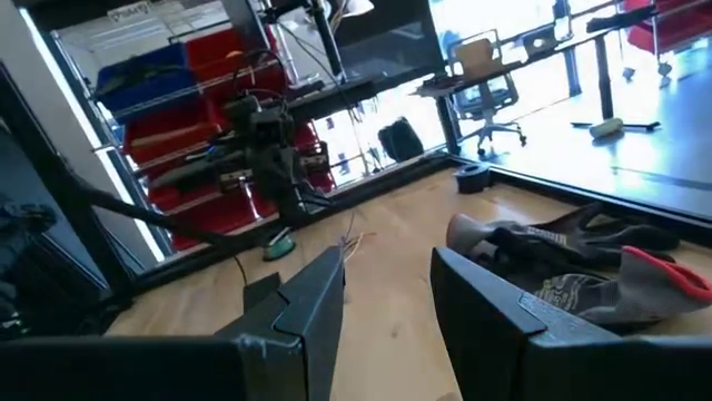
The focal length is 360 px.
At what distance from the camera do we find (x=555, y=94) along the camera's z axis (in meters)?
3.16

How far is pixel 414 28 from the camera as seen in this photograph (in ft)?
8.60

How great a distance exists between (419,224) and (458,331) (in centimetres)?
49.3

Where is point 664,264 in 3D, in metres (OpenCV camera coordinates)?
(0.232, 0.047, 0.267)

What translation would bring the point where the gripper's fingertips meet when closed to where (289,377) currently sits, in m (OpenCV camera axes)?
(-0.019, 0.005, -0.061)

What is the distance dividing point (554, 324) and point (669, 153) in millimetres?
2927

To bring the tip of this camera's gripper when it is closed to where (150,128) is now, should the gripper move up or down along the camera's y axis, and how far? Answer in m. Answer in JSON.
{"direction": "up", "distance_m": 0.456}

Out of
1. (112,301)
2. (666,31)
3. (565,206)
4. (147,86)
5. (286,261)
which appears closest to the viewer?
(565,206)

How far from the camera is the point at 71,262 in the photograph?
6.662ft

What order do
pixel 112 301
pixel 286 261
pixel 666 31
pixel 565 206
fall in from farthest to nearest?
pixel 666 31
pixel 112 301
pixel 286 261
pixel 565 206

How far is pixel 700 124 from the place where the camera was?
8.004 feet

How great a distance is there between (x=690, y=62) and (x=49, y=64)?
4.90 meters

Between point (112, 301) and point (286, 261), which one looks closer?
point (286, 261)

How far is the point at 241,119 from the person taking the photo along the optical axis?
1.978 ft

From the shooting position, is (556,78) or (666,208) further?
(556,78)

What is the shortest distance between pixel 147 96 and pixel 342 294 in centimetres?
243.6

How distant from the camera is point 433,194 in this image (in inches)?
26.14

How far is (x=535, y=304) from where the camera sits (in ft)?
0.23

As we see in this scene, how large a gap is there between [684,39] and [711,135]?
126.6 centimetres

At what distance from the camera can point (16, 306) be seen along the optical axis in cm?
73.3

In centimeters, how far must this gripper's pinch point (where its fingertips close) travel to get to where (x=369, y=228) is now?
50.4

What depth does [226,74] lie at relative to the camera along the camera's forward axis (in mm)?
2121

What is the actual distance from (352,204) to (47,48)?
2.52 m

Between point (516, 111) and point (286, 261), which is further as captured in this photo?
point (516, 111)

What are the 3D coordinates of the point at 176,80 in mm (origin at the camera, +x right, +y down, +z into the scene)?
(-1048, -705, 2094)

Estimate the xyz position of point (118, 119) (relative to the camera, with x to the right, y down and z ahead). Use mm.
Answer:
(-1402, -483, 2114)

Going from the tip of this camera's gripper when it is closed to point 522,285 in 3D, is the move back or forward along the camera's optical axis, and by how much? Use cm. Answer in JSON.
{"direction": "forward", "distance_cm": 23.5}
